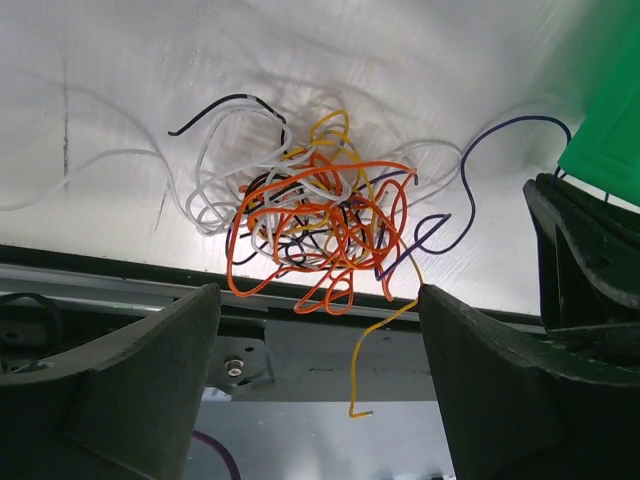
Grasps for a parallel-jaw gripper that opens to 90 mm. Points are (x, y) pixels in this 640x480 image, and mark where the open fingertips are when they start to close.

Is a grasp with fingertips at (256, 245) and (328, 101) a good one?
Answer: Yes

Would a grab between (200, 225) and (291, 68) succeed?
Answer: No

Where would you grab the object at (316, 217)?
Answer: [[257, 260], [347, 131]]

